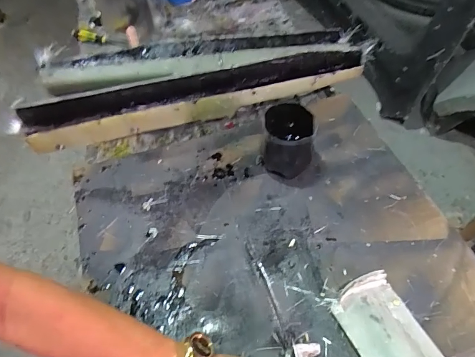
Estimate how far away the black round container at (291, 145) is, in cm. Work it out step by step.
Endpoints: (290, 102), (286, 179)
Actual span ≈ 15.1 cm
Apparent span = √((290 − 286)² + (179 − 102)²) = 77 px
Focal length ≈ 350 px
Depth = focal length × actual span ÷ apparent span = 350 × 15.1 ÷ 77 = 68.6 cm
